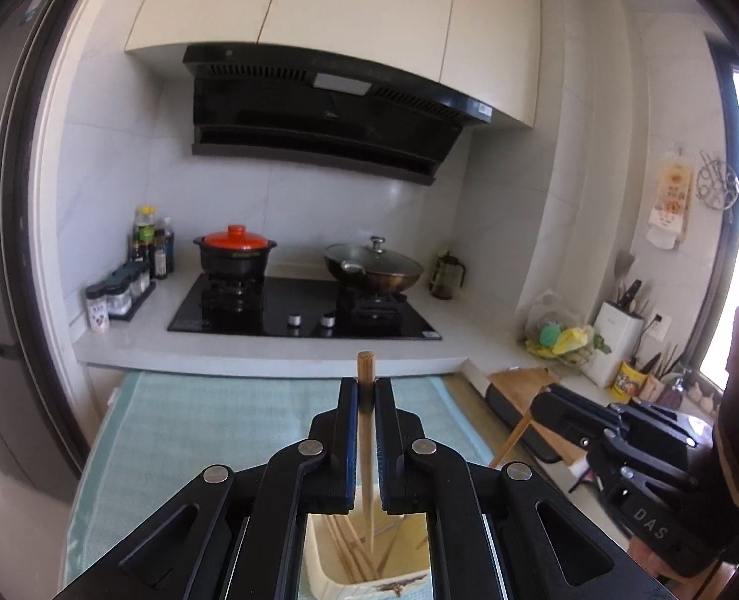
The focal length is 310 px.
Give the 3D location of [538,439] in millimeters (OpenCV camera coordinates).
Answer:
(355, 288, 521)

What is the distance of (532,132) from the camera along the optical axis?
81.9cm

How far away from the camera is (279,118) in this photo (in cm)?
79.4

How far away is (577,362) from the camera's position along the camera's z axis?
80.0 cm

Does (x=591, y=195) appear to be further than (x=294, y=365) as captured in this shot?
Yes

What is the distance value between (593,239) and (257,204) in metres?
1.172

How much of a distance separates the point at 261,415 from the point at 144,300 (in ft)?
1.760

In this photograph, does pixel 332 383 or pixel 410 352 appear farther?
pixel 410 352

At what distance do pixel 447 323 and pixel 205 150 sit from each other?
3.271ft

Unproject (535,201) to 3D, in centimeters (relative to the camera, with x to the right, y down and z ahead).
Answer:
(52.9, -31.7, 84.2)

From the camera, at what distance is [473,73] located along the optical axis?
688 millimetres

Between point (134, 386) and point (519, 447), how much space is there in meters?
0.858

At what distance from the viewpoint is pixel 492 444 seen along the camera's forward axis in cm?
57.7

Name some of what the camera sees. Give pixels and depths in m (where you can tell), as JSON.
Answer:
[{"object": "black hob", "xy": [305, 313]}, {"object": "red-lidded pot", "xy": [236, 253], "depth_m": 0.746}, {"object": "light-blue mat", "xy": [226, 427], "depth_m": 0.488}, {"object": "wooden chopstick", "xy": [367, 427]}, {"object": "lidded wok", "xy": [372, 266], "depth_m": 0.849}, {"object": "cream utensil holder", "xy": [330, 583]}]

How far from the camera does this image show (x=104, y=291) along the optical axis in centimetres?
53.1

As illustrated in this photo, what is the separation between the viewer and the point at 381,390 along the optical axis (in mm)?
107

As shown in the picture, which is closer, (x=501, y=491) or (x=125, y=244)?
(x=501, y=491)

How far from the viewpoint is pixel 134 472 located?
325 mm
